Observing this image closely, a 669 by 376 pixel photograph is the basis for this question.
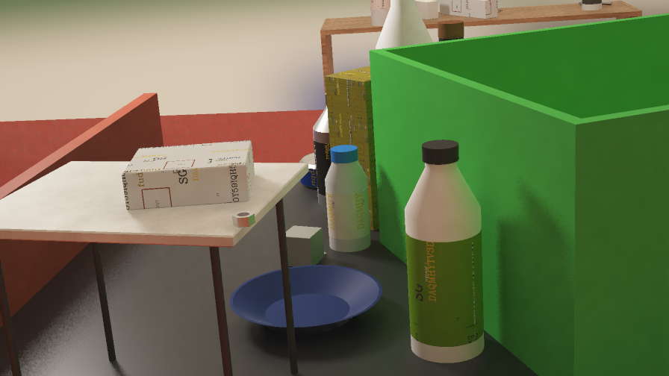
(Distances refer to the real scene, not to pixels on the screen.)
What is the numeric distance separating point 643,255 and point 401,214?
1.120 ft

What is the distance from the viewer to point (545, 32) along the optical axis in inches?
42.59

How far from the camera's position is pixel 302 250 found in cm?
103.2

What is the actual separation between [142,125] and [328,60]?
3.762 ft

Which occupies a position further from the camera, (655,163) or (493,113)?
(493,113)

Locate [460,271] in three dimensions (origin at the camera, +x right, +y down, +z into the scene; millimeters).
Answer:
(103, 68, 788)

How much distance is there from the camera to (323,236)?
1129 millimetres

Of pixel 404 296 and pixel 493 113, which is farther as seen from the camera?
pixel 404 296

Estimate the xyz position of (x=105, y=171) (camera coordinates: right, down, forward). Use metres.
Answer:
(-0.187, -0.013, 0.785)

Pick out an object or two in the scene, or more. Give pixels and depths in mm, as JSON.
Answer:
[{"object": "plate", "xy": [309, 297], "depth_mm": 952}, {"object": "bottle", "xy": [347, 201], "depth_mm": 1056}, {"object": "box", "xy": [189, 175], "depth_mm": 675}]

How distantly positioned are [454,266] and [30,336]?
41.6 cm

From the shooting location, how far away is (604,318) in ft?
2.366

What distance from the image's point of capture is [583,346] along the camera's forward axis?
72.1cm

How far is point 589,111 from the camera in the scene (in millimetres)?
1128

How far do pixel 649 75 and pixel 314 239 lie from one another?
450mm

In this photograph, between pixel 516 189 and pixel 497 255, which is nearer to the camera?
pixel 516 189

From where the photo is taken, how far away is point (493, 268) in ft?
2.713

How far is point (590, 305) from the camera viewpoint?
2.340 ft
